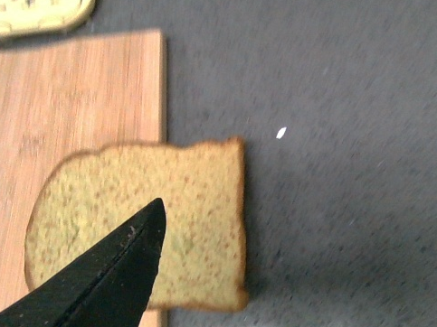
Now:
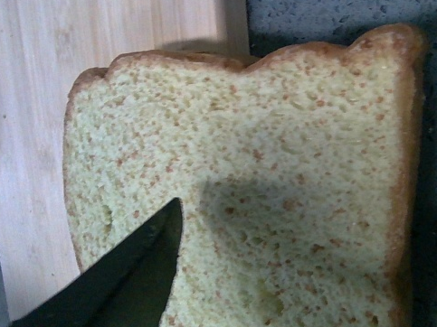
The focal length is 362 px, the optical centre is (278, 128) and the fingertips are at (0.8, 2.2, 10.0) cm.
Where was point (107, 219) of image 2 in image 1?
[77, 230]
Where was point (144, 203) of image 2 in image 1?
[113, 214]
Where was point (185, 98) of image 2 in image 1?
[151, 161]
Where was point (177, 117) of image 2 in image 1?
[145, 169]
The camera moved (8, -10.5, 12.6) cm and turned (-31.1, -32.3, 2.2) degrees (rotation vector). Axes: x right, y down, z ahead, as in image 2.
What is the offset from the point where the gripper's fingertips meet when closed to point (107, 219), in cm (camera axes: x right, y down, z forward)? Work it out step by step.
Match in image 1: (77, 230)
Lens distortion: small
Without the rotation = (77, 230) rotated by (31.1, 32.3, -2.2) degrees = (303, 26)
Shift in x = 303 − 107 = 196 px
Pixels from centre = 303 − 278 = 25 px
Depth = (focal length × move right − pixels from centre × move ahead) ÷ shift = (362 × 8 − 25 × 12.6) ÷ 196 = (2896 − 315) ÷ 196 = 2581 ÷ 196 = 13.2 cm
Right of the camera = (x − centre x) × depth ÷ focal length = (107 − 278) × 13.2 ÷ 362 = -6.2 cm
Down from the camera = (y − centre y) × depth ÷ focal length = (219 − 128) × 13.2 ÷ 362 = 3.3 cm
From the fingertips = (right, down, depth) − fingertips = (-6.2, 3.3, 13.2) − (0.8, 2.2, 10.0) = (-7.0, 1.1, 3.2) cm
Is that point where the fingertips would close? no
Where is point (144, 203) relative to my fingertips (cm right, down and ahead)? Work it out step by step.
Match in image 1: (113, 214)
Lens distortion: small
Without the rotation = (113, 214) rotated by (31.1, 32.3, -2.2) degrees = (331, 10)
Shift in y = 10 − 203 = -193 px
Pixels from centre = 10 − 128 = -118 px
Depth = (focal length × move down − pixels from centre × move ahead) ÷ shift = (362 × (-10.5) − (-118) × 12.6) ÷ (-193) = (-3801 − (-1486.8)) ÷ (-193) = -2314.2 ÷ (-193) = 12.0 cm
Right of the camera = (x − centre x) × depth ÷ focal length = (144 − 278) × 12.0 ÷ 362 = -4.4 cm
Down from the camera = (y − centre y) × depth ÷ focal length = (203 − 128) × 12.0 ÷ 362 = 2.5 cm
From the fingertips = (right, down, depth) − fingertips = (-4.4, 2.5, 12.0) − (0.8, 2.2, 10.0) = (-5.2, 0.3, 2.0) cm
Is that point where the fingertips would close? no
